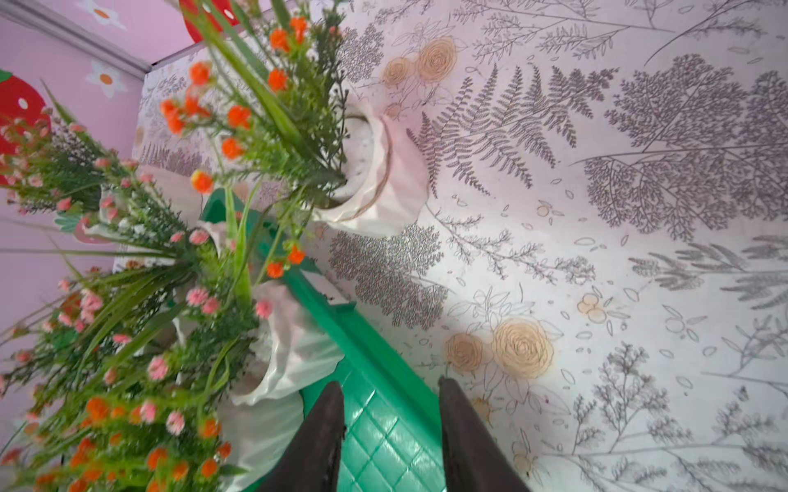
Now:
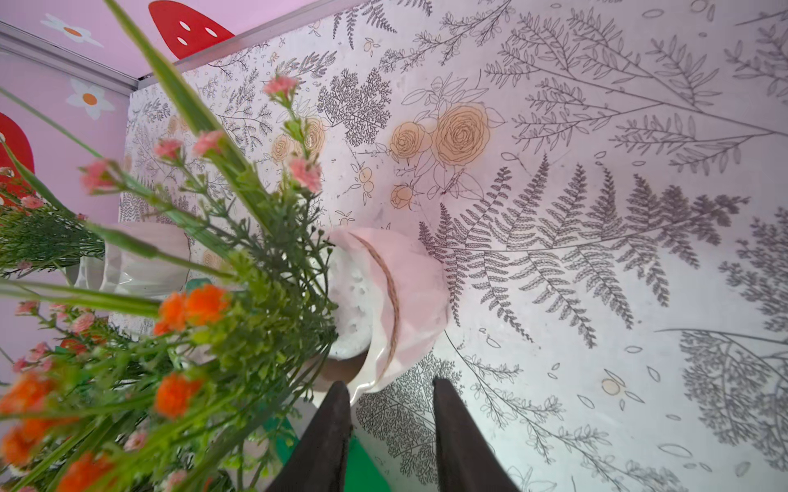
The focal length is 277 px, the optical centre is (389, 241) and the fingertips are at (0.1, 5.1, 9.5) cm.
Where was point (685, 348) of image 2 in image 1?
[587, 171]
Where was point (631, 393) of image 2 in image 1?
[556, 211]
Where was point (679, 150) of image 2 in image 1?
[578, 46]
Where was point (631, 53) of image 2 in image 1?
out of view
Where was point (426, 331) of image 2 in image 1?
[410, 197]
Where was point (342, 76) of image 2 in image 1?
[345, 33]
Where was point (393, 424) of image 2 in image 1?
[386, 289]
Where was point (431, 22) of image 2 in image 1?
out of view
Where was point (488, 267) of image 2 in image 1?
[457, 150]
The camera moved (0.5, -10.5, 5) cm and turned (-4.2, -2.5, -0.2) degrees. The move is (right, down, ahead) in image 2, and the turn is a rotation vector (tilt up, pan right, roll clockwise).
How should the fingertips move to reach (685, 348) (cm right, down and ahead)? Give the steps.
In image 1: (587, 171)
Lens distortion: small
Corrected for the turn = (587, 171) rotated by (4.2, 2.5, 0.2) degrees = (611, 147)
Shift in y = 147 - 348 = -201 px
Pixels from centre = 147 - 241 = -94 px
Depth = (focal length × move down - pixels from centre × move ahead) / shift = (277 × (-10.5) - (-94) × 5) / (-201) = (-2908.5 - (-470)) / (-201) = -2438.5 / (-201) = 12.1 cm
Right of the camera ≈ 13.0 cm
Down from the camera ≈ 4.4 cm
From the fingertips = (right, down, depth) - fingertips = (13.0, 4.4, 12.1) - (0.1, 5.1, 9.5) = (12.9, -0.7, 2.6) cm
Between the fingers? no
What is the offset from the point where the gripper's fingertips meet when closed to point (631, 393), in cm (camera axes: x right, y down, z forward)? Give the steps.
In image 1: (556, 211)
Lens distortion: small
Corrected for the turn = (556, 211) rotated by (4.2, 2.5, 0.2) degrees = (575, 190)
Shift in y = 190 - 393 = -203 px
Pixels from centre = 190 - 241 = -51 px
Depth = (focal length × move down - pixels from centre × move ahead) / shift = (277 × (-10.5) - (-51) × 5) / (-203) = (-2908.5 - (-255)) / (-203) = -2653.5 / (-203) = 13.1 cm
Right of the camera ≈ 11.5 cm
Down from the camera ≈ 6.8 cm
From the fingertips = (right, down, depth) - fingertips = (11.5, 6.8, 13.1) - (0.1, 5.1, 9.5) = (11.4, 1.7, 3.6) cm
Between the fingers? no
